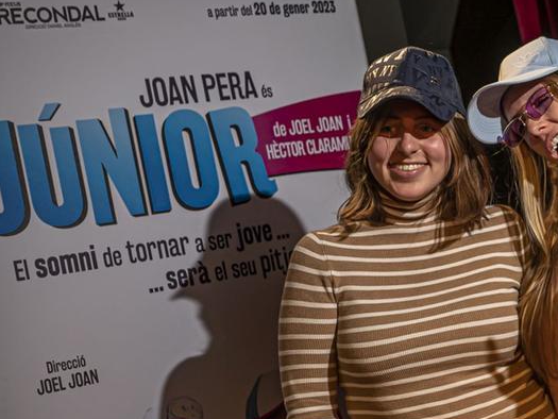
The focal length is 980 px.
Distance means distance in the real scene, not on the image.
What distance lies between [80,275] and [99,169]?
246 millimetres

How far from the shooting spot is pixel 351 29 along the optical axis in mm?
2618

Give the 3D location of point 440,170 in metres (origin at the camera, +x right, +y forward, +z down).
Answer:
(0.31, 1.88, -0.08)

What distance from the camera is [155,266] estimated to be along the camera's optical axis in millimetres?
2304

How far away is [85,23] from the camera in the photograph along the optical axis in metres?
2.35

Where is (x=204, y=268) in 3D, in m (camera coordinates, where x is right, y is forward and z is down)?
(-0.17, 2.35, 0.14)

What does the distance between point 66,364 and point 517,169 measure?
1.05 m

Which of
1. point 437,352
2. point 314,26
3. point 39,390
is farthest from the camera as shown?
point 314,26

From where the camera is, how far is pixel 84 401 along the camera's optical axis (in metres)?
2.18

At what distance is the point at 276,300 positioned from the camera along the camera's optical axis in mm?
2424

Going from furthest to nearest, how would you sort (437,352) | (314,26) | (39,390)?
(314,26)
(39,390)
(437,352)

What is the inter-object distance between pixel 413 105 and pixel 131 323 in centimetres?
84

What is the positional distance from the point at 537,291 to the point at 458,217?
225 mm

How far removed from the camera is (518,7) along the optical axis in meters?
2.38

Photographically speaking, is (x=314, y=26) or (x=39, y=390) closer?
(x=39, y=390)

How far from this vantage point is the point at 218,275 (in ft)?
7.77

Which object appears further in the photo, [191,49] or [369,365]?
[191,49]

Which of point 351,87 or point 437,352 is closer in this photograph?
point 437,352

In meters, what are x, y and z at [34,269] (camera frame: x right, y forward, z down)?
(-0.52, 2.18, 0.13)

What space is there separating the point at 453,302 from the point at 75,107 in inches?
39.7

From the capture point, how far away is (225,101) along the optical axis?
2.46 meters

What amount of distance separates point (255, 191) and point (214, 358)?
421mm

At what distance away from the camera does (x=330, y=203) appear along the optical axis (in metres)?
2.53
